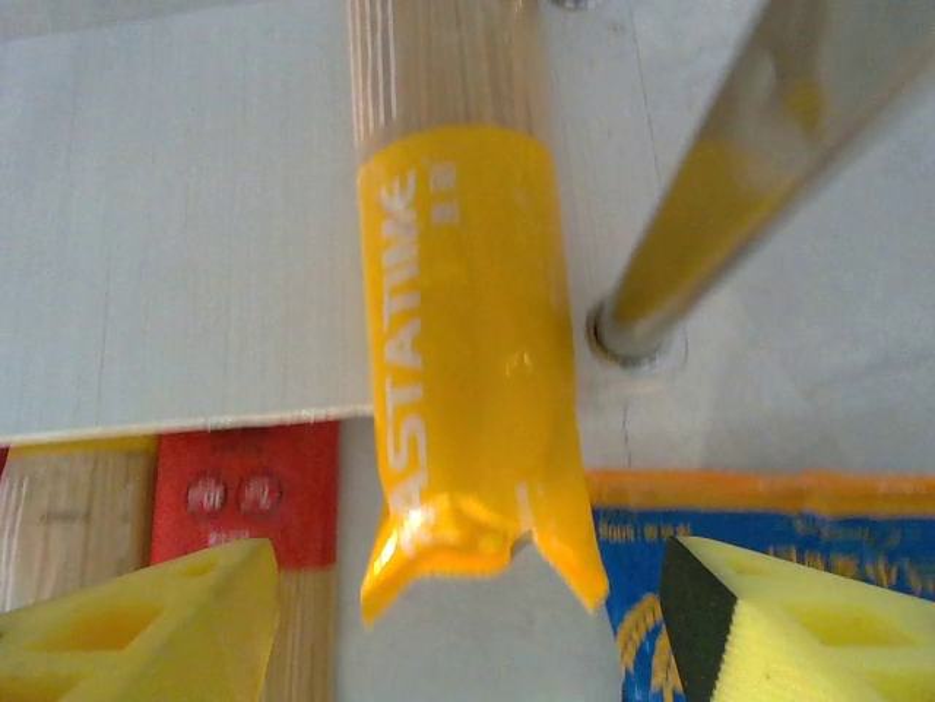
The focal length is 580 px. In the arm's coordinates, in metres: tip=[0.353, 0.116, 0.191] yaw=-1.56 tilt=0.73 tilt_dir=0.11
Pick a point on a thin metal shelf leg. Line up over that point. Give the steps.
Thin metal shelf leg: pixel (761, 176)
Going straight down, the gripper lands at: (493, 544)
Gap right in the image ≈ 0.048 m
Gap up in the image ≈ 0.058 m
Image right, in the arm's axes = (cos(yaw), sin(yaw)) = (cos(-1.56), sin(-1.56)) = (0.011, -1.000)
Image up, in the arm's axes = (-sin(yaw), cos(yaw)) = (1.000, 0.011)
Move = gap right * image right + gap up * image up = 0.048 * (0.011, -1.000) + 0.058 * (1.000, 0.011) = (0.059, -0.047) m
Target = tip + move = (0.353, 0.116) + (0.059, -0.047) = (0.412, 0.069) m
Distance to move = sqrt(0.059^2 + (-0.047)^2) = 0.075 m
Lined up already (within 0.02 m)? 0.075 >= 0.02, so no
